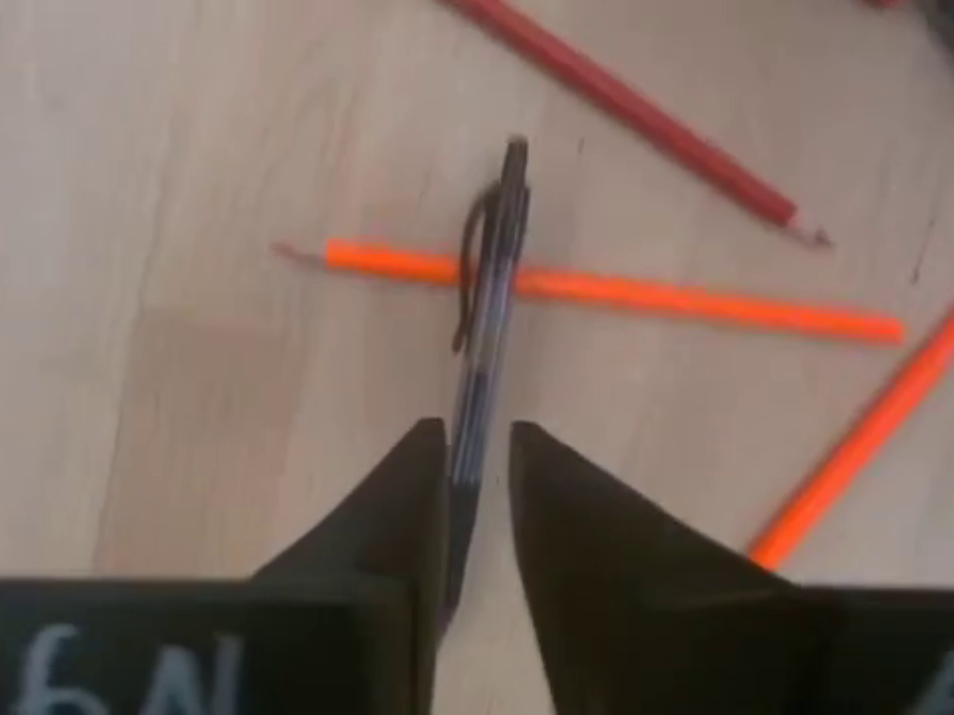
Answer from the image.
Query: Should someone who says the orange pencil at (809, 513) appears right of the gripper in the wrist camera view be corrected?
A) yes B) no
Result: B) no
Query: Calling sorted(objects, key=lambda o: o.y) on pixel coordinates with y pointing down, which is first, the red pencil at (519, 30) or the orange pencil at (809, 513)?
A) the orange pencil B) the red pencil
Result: B) the red pencil
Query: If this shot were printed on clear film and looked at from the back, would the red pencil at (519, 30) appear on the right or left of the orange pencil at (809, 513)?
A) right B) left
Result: A) right
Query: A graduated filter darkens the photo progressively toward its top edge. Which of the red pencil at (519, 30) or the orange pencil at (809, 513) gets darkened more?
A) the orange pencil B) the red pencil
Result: B) the red pencil
